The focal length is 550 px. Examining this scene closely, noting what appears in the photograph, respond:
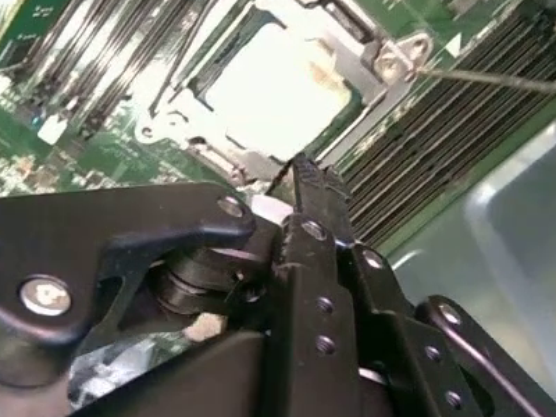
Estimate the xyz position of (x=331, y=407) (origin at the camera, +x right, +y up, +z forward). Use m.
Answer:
(0.007, -0.026, 0.071)

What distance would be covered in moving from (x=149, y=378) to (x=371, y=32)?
161 mm

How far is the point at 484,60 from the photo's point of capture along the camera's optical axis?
0.21 metres

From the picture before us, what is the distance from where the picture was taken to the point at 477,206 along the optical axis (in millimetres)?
233

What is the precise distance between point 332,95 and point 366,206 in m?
0.06

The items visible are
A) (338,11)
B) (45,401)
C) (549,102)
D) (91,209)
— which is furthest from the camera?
(549,102)

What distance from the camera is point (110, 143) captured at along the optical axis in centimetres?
22.3

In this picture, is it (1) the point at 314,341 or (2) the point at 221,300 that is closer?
(1) the point at 314,341

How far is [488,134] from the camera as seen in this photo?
0.22 metres

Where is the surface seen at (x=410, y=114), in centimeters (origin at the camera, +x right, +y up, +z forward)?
(5.2, 3.7, 21.7)

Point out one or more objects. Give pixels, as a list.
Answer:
- thin wire lever (508, 78)

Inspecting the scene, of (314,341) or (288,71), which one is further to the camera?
(288,71)

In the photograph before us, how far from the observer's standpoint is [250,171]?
0.22 m

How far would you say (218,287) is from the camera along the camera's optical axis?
0.362ft

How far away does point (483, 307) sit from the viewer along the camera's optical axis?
19.7cm

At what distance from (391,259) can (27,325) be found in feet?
0.67

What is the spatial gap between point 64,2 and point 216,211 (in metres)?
0.12

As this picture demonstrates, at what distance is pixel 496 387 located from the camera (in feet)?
0.34
